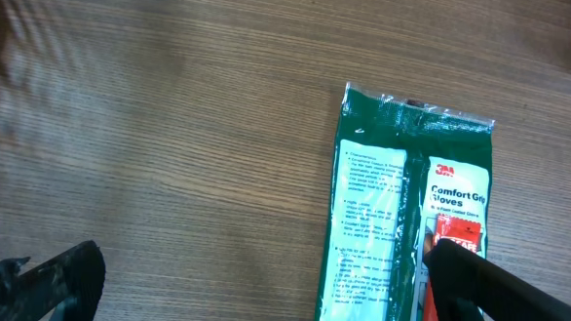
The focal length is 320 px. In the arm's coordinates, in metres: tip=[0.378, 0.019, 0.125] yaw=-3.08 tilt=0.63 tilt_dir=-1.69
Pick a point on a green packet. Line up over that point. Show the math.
Green packet: pixel (411, 160)
Where the gripper would land: (243, 223)
Offset right in the image ≈ 0.126 m
Offset up in the image ≈ 0.048 m
Image right, in the arm's axes = (cos(yaw), sin(yaw)) = (cos(-3.08), sin(-3.08)) = (-0.998, -0.062)
Image up, in the arm's axes = (-sin(yaw), cos(yaw)) = (0.062, -0.998)
Move = offset right × image right + offset up × image up = 0.126 × (-0.998, -0.062) + 0.048 × (0.062, -0.998) = (-0.123, -0.056) m
Target = tip + move = (0.378, 0.019) + (-0.123, -0.056) = (0.255, -0.037) m
Length of the move = √((-0.123)² + (-0.056)²) = 0.135 m
Lined up before moving (within 0.02 m)? 0.135 ≥ 0.02, so no
